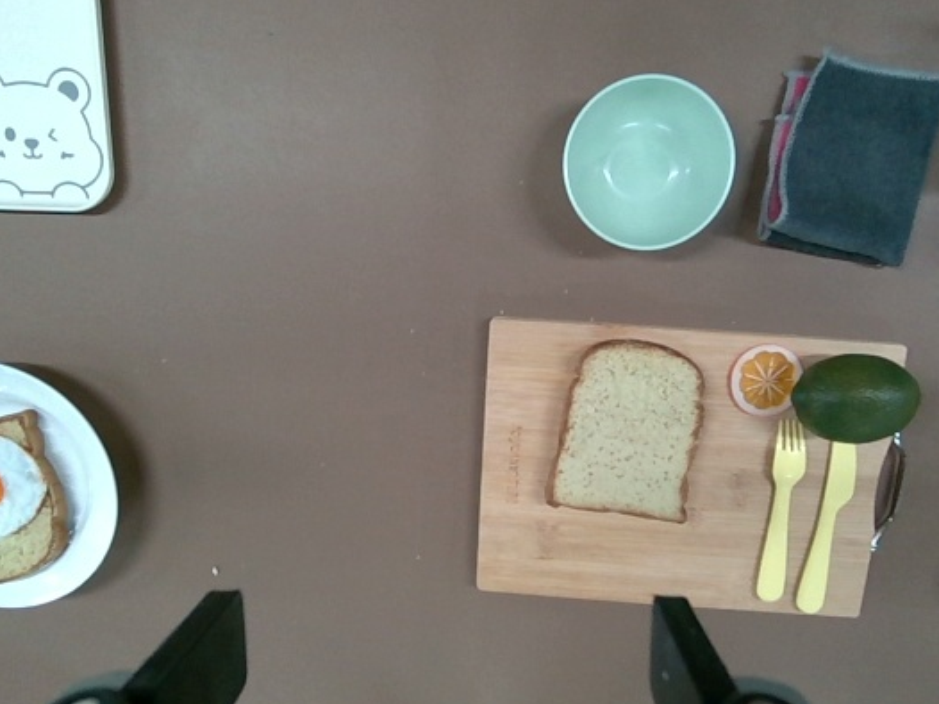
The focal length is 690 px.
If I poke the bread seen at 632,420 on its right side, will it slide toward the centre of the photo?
yes
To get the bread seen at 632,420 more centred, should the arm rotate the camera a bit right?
yes
